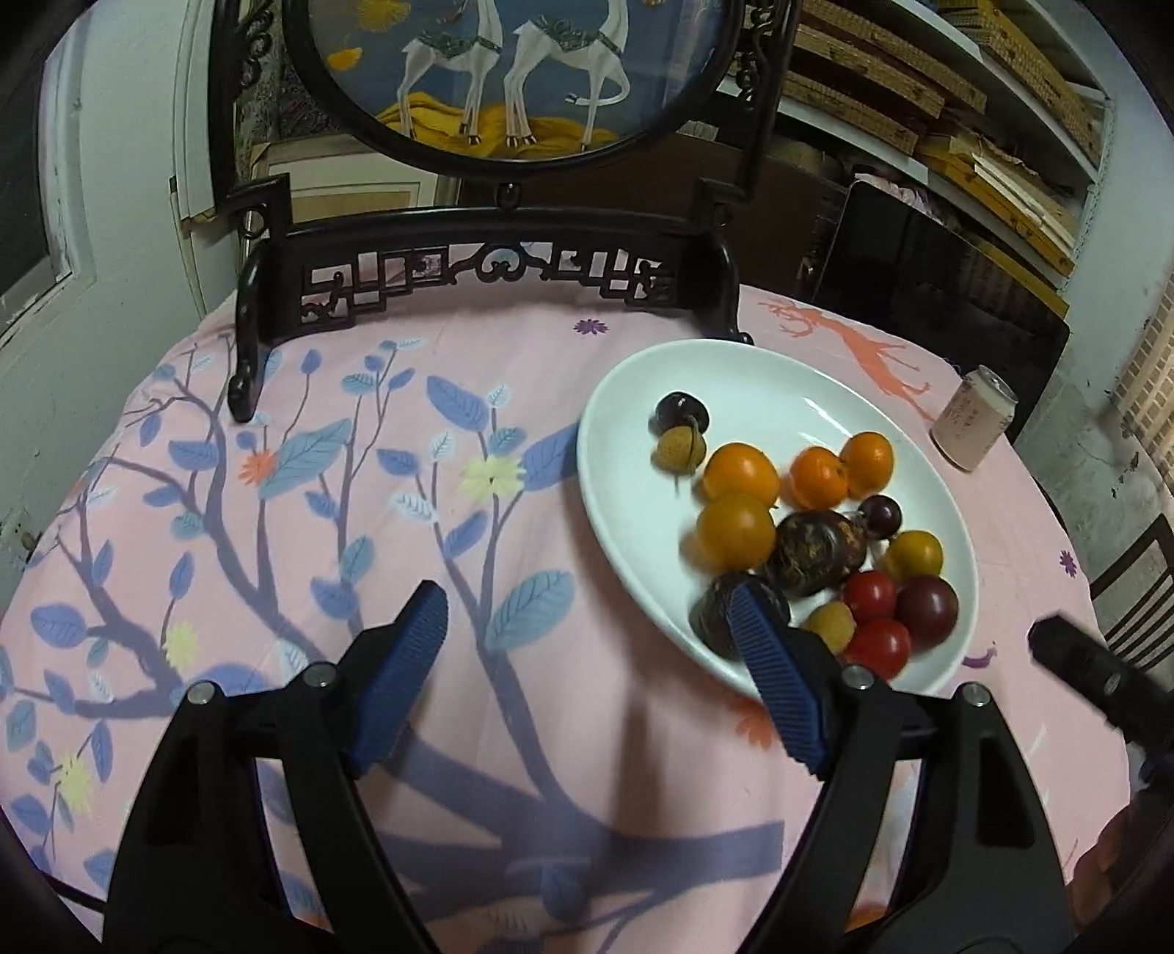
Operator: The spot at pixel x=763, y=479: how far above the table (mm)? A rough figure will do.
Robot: Its height is 33 millimetres.
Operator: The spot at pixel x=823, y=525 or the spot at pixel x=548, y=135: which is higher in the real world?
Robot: The spot at pixel x=548, y=135 is higher.
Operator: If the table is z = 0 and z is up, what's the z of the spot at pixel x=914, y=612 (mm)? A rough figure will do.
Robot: It's 36 millimetres up.
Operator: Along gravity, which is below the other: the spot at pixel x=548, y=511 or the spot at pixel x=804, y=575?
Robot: The spot at pixel x=548, y=511 is lower.
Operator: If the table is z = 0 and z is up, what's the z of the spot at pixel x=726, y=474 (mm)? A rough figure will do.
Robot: Its height is 30 millimetres.
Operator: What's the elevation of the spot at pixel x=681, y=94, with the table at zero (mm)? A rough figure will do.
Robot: It's 196 millimetres up.
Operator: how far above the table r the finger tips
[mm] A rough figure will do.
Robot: I'd estimate 57 millimetres.
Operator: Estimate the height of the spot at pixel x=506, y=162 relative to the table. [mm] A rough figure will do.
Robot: Its height is 124 millimetres.
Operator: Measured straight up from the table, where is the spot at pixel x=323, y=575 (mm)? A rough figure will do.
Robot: Its height is 0 millimetres.
